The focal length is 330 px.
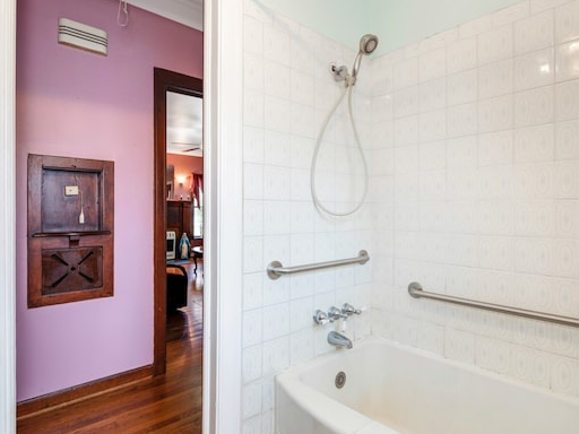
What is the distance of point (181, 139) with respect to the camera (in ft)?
21.2

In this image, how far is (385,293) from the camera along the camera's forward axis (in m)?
1.77

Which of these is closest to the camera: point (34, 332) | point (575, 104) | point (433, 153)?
point (575, 104)

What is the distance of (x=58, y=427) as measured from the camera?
1.99 m

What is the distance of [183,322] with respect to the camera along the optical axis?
12.1 feet

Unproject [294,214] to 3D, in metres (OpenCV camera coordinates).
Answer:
(0.03, -0.01, 1.51)

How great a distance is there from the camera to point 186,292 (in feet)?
12.6

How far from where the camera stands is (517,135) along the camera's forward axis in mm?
1259

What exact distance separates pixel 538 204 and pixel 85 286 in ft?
8.58

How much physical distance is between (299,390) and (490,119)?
1371 mm

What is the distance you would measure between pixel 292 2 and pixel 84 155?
65.0 inches

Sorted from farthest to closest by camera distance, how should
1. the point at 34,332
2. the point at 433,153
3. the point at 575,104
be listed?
the point at 34,332
the point at 433,153
the point at 575,104

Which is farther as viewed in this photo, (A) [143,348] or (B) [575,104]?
(A) [143,348]

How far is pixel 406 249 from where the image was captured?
1665 mm

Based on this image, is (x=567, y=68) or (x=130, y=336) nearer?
(x=567, y=68)

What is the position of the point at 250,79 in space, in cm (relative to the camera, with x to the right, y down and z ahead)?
(-15, -56, 137)

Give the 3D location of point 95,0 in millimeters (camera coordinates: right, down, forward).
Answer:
(-1250, -1410, 2279)

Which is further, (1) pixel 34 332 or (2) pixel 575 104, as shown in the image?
(1) pixel 34 332

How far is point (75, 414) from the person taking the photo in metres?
2.12

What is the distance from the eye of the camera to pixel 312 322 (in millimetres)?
1568

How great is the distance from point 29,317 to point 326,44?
2.34m

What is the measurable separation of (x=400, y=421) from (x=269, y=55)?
1.82 meters

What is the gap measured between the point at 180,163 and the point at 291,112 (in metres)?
7.21
